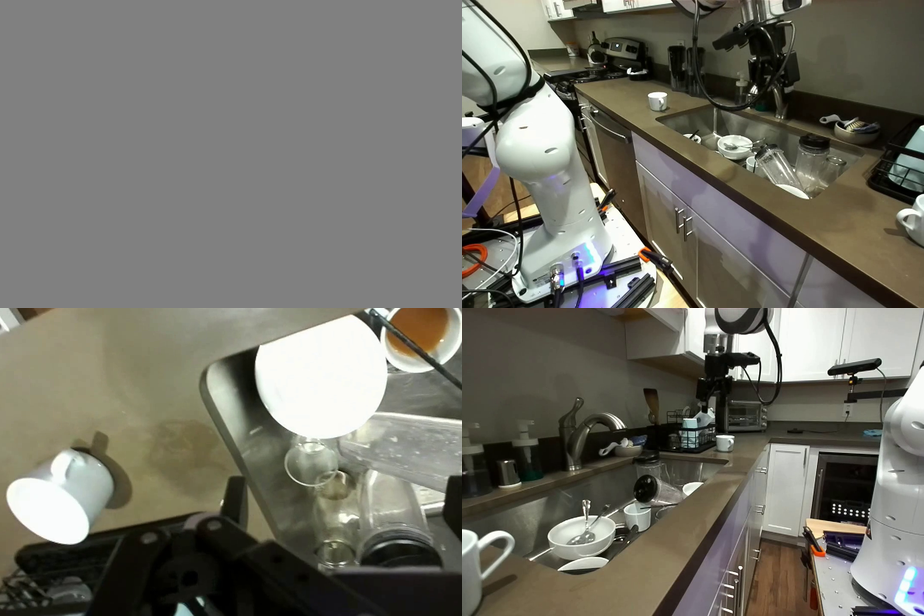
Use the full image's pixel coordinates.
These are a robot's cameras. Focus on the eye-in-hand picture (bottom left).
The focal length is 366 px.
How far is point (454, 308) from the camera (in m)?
0.39
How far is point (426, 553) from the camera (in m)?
0.43
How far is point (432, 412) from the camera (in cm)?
53.9
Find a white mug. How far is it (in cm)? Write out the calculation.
Pixel: (92, 479)
Edges: (33, 532), (85, 453)
Size in the image = √((85 - 33)² + (532 - 453)²) = 95 px
Physical size ≈ 10.5 cm
Depth = focal length × physical size / size in the image = 366 × 10.5 / 95 = 40.5 cm
